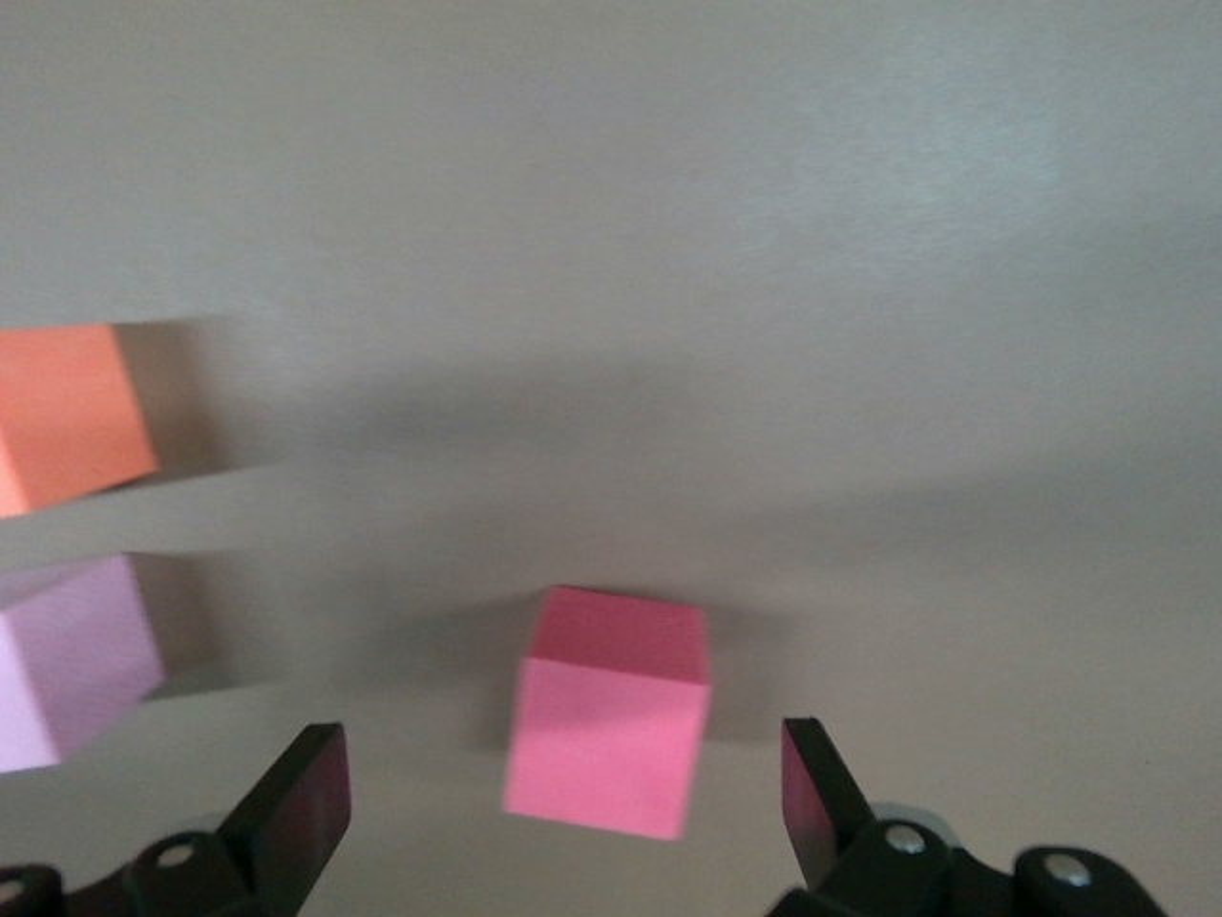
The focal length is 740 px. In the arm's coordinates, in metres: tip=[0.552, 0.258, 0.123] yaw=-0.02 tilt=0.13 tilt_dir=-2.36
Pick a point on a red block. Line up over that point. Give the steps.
Red block: at (606, 736)
Spot straight below the gripper: (614, 547)
Offset right in the image ≈ 0.001 m
Offset up in the image ≈ -0.045 m
Image right, in the arm's axes = (cos(yaw), sin(yaw)) = (cos(-0.02), sin(-0.02)) = (1.000, -0.020)
Image up, in the arm's axes = (-sin(yaw), cos(yaw)) = (0.020, 1.000)
Move = offset right · image right + offset up · image up = 0.001 · (1.000, -0.020) + (-0.045) · (0.020, 1.000) = (0.000, -0.045) m
New position = tip + move = (0.552, 0.258) + (0.000, -0.045) = (0.552, 0.213) m
Distance to move = √(0.000² + (-0.045)²) = 0.045 m
Lined up to begin with (within 0.02 m)? 0.045 ≥ 0.02, so no
